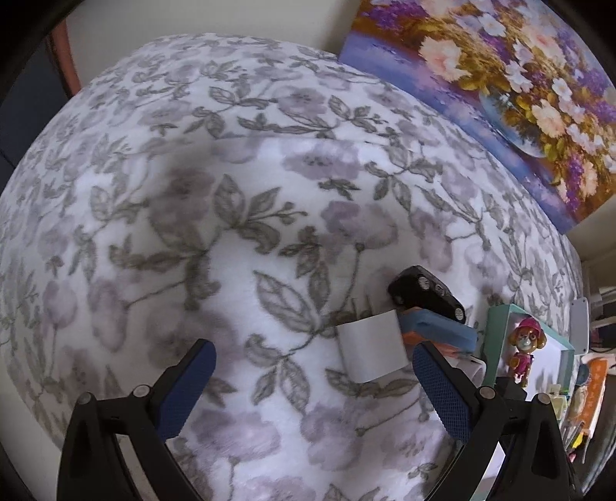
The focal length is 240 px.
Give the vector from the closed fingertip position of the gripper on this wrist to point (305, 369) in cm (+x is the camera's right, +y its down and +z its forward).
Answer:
(-0.5, 3.6, 3.0)

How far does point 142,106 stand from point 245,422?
377 mm

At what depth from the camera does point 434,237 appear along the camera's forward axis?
21.0cm

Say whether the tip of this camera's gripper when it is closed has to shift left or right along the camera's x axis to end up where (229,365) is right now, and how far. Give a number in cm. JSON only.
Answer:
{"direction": "left", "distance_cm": 5.8}

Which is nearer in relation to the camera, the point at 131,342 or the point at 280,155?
the point at 131,342

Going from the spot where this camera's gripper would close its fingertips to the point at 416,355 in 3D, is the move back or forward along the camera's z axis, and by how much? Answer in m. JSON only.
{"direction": "back", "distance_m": 0.024}

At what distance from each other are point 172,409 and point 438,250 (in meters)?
0.24

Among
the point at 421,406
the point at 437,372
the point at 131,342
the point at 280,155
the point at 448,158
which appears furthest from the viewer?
the point at 448,158

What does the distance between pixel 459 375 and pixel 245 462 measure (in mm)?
161

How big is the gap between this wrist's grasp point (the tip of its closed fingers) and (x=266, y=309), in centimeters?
4.9

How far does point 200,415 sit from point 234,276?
0.359 ft

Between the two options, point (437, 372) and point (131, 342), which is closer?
point (437, 372)

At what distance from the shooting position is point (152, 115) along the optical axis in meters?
0.19

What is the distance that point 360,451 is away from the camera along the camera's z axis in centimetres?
14.9

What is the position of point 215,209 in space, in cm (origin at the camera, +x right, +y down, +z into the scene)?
(-7.9, -5.1, 17.8)

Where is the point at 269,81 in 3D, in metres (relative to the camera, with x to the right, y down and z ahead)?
(-0.056, -0.253, 0.237)

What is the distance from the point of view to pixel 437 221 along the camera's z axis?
0.708 feet

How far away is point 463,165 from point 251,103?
286 millimetres

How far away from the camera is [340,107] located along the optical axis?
0.788ft

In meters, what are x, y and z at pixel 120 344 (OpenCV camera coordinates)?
(-0.152, 0.058, 0.135)

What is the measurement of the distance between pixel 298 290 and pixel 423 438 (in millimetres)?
178

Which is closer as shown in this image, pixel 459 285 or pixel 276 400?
pixel 276 400

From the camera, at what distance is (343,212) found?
0.20 m

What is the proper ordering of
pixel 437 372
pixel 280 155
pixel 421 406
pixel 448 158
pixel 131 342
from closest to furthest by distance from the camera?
pixel 437 372 < pixel 131 342 < pixel 421 406 < pixel 280 155 < pixel 448 158

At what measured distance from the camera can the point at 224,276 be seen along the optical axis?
0.17 meters

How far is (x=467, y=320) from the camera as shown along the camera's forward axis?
19.6 centimetres

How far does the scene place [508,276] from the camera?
0.22m
